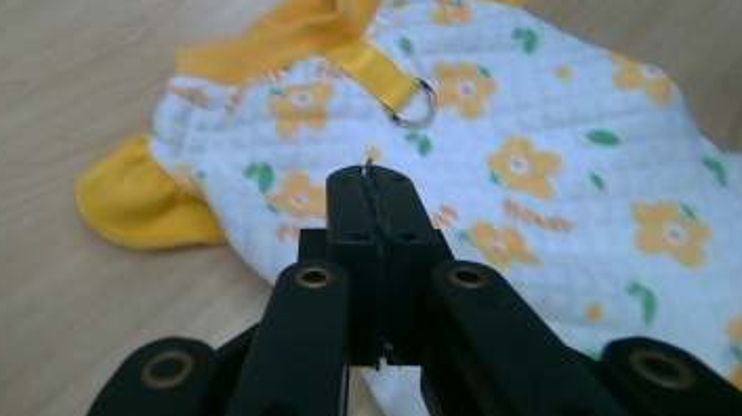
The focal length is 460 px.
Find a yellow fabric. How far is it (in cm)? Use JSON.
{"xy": [135, 206], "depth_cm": 18.5}
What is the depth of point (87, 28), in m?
0.261
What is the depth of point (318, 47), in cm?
22.2
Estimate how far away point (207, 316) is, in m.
0.176
